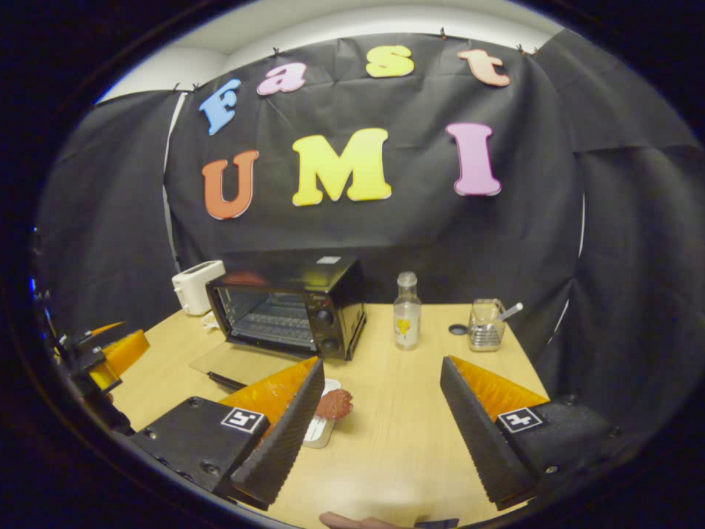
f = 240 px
> Need to know the nearer one: the spot at pixel (402,145) or the small white tray at (316,435).
The small white tray at (316,435).
> Is the wooden table at (415,427) farther from the camera than the spot at pixel (233,325)? True or false?
False.
> Estimate how far from the lens the oven at (290,305) is.
0.709 meters.
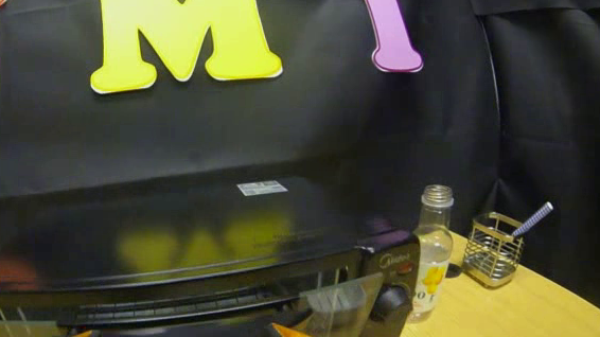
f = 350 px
> Need to know the nearer one: the black electric oven at (188,237) or the spot at pixel (430,275).
The black electric oven at (188,237).
> Is the spot at pixel (312,248) farther from the camera than the spot at pixel (210,128)? True or false?
False.
> Estimate how far from the lens the spot at pixel (126,64) is.
0.467 meters.
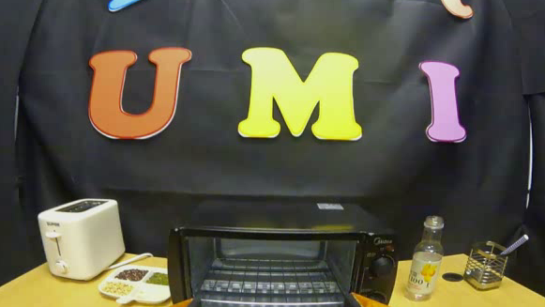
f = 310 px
> Need to know the nearer one: the spot at pixel (439,92) or the white toaster at (82,237).
The white toaster at (82,237).
> Is the spot at pixel (229,237) farther from the camera than the divided snack dish at (135,283)? True or false?
False.
> Estimate how far from the lens the spot at pixel (325,99) is.
0.803 meters.
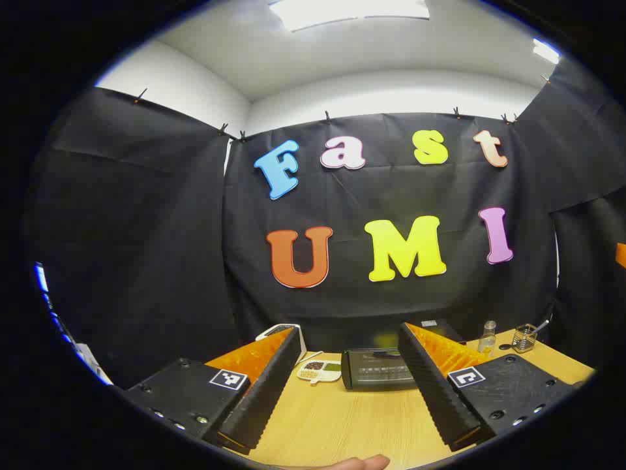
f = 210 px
> Need to know the nearer one: the bottle at (488,335) or the spot at pixel (330,330).
The bottle at (488,335).
> Is the spot at pixel (242,300) farther from the camera than the black electric oven at (378,369)? True or false?
True.
> Estimate how far from the lens the spot at pixel (447,282) is.
0.704 meters.
